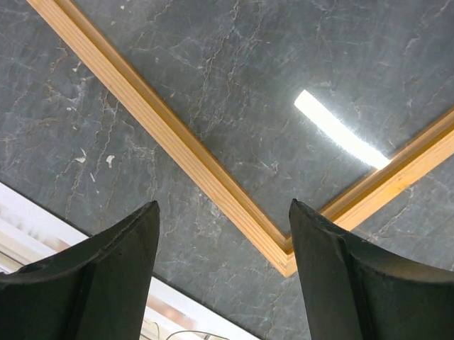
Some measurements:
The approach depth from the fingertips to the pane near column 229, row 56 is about 135 mm.
